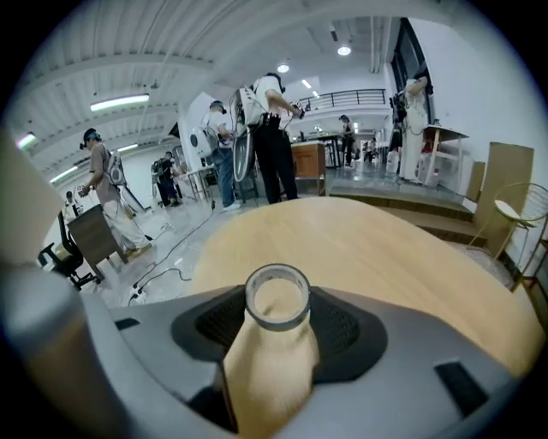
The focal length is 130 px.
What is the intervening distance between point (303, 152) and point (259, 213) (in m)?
1.19

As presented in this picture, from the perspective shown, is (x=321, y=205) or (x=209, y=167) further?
(x=209, y=167)

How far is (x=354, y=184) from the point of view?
1.50 m

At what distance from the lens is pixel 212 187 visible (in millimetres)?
3068

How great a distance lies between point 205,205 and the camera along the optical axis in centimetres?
251.1

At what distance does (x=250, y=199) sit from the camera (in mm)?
2404

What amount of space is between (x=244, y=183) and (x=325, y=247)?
2.33 m

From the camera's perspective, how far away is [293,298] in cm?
15.0

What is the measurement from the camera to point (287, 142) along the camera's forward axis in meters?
1.04

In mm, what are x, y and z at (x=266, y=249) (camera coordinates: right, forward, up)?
(-20, 252, -52)

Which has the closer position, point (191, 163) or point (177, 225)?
point (177, 225)

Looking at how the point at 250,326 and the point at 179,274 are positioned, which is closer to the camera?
the point at 250,326

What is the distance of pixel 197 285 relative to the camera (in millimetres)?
183

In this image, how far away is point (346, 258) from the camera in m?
0.19

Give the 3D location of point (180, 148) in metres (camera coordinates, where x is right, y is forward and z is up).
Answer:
(-3.393, 3.554, 2.592)

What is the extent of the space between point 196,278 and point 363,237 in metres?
0.33

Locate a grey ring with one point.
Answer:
[276, 297]

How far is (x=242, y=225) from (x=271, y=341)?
0.30 metres
